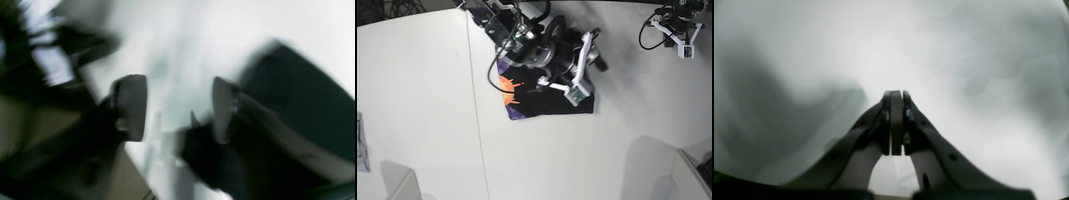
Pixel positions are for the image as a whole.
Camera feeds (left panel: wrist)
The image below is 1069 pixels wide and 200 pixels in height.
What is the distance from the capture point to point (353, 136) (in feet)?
0.630

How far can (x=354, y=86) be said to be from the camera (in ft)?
0.644

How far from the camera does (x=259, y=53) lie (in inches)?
9.44

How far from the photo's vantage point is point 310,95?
0.212 m

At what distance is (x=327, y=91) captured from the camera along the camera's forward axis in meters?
0.205

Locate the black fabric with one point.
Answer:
(299,105)

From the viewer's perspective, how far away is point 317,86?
20.9 cm
